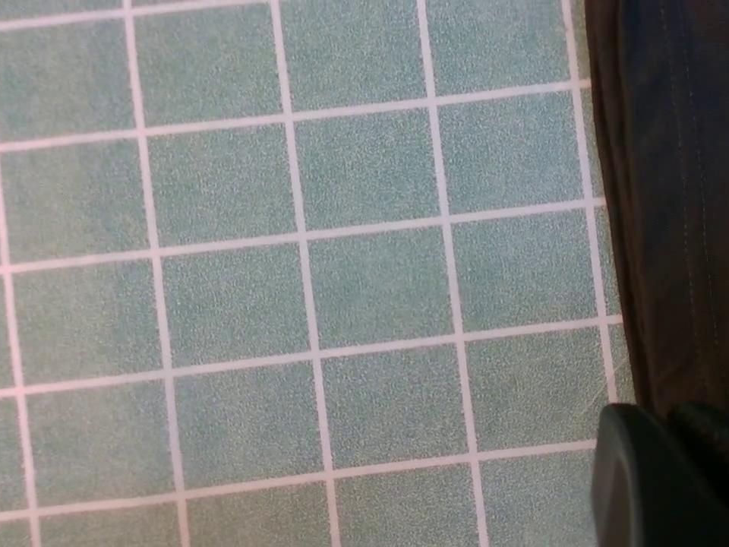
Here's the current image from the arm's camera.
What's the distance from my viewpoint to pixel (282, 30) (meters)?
About 0.230 m from the camera.
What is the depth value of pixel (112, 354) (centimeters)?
Somewhere near 23.0 cm.
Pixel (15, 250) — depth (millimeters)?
Pixel (15, 250) sits about 231 mm away.
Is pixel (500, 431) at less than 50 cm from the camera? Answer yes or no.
Yes.
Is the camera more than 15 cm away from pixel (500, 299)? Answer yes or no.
Yes.
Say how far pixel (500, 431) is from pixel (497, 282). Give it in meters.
Looks like 0.050 m.
